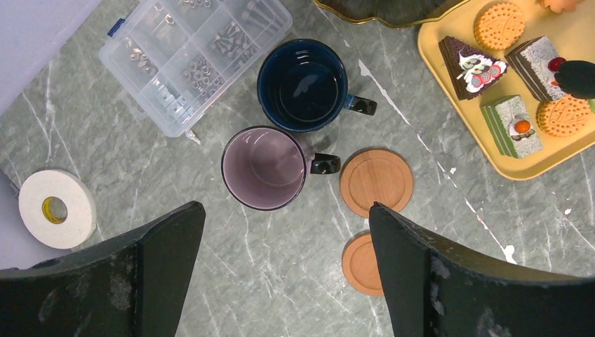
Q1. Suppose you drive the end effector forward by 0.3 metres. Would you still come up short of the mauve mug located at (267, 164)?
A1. nope

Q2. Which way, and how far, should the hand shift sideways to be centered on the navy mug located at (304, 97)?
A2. right: 0.014 metres

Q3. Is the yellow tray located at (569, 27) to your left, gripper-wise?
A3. nope

